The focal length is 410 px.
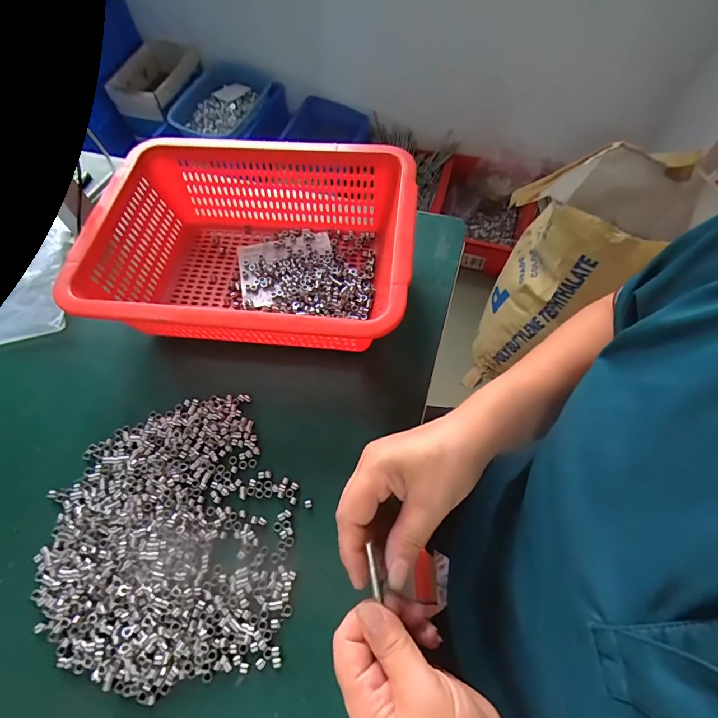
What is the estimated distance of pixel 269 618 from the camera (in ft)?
1.031

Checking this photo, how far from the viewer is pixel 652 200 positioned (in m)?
1.028

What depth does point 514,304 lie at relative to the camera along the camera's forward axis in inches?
41.80

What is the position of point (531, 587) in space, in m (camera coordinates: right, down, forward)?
(0.100, 0.132, 0.236)

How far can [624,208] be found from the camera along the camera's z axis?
3.389ft

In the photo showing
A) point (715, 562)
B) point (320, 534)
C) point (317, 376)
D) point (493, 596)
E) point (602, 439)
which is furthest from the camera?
point (317, 376)

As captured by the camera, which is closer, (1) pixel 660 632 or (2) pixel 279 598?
(1) pixel 660 632

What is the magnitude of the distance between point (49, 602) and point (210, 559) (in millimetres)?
126

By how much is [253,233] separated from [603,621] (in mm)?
481

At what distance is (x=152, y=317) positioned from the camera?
33.7 centimetres

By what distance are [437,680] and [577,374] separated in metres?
0.225

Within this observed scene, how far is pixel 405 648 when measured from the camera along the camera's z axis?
0.804 ft

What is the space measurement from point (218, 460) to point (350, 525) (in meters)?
0.165

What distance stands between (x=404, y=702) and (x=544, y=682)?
0.248ft

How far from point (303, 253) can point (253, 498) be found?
274 millimetres

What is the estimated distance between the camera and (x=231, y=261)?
1.588 ft

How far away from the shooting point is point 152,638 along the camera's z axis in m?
0.307

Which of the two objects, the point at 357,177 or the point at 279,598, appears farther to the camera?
the point at 357,177

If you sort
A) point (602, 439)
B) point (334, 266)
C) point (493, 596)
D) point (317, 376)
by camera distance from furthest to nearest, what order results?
point (334, 266) > point (317, 376) > point (493, 596) > point (602, 439)

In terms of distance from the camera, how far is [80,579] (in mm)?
325

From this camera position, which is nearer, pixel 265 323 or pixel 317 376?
pixel 265 323

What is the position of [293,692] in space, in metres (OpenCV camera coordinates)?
(-0.047, 0.241, 0.294)

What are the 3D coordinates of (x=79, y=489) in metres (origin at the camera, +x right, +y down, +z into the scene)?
(-0.250, 0.117, 0.365)
